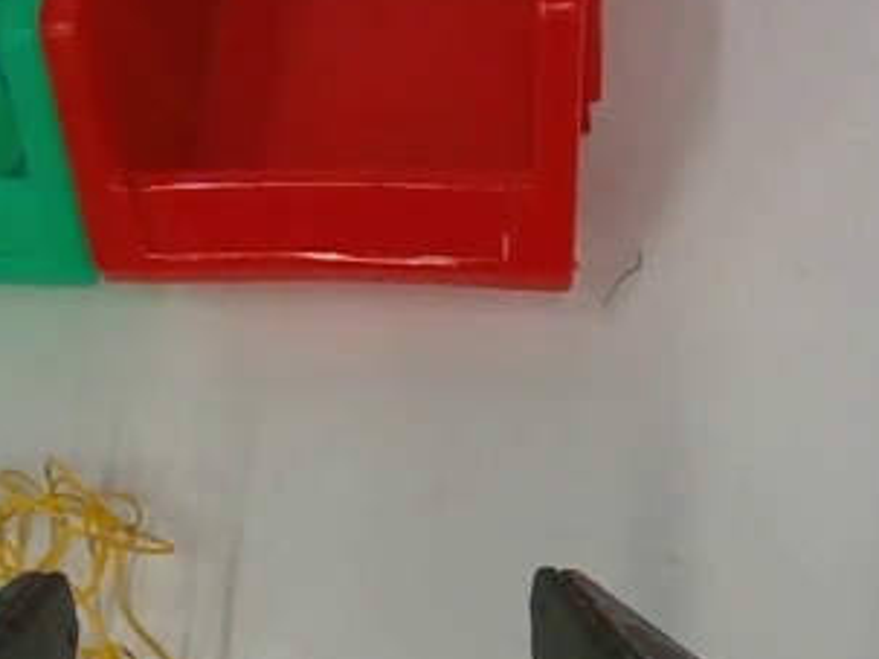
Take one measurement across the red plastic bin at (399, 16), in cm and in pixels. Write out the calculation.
Real span ~ 12.3 cm
Edge pixels: (44, 9), (598, 20)
Apparent span = sqrt((598 - 44)**2 + (20 - 9)**2) = 554 px
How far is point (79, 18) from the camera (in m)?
0.282
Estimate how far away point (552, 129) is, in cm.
26.9
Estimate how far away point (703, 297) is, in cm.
30.9
